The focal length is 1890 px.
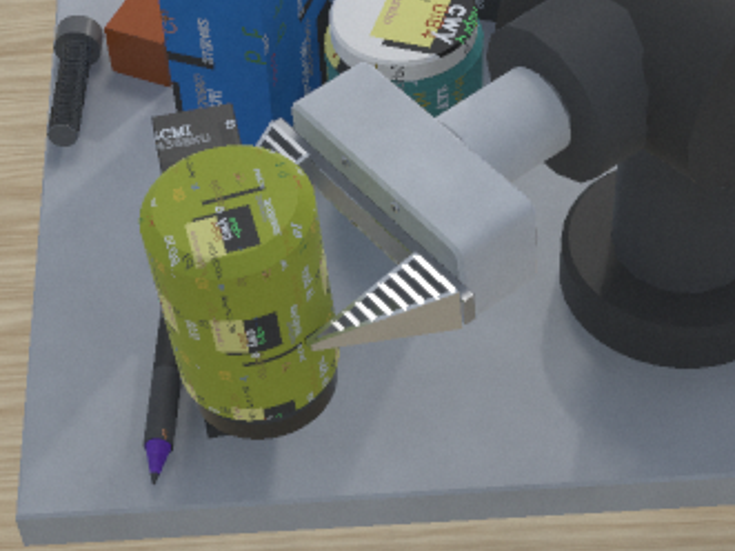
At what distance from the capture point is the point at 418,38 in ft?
3.399

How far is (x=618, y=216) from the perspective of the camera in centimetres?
103.6

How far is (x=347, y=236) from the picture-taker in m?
1.119

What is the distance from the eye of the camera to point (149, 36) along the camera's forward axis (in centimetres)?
118.3

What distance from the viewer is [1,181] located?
83.10 inches

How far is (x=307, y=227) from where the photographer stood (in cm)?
72.0
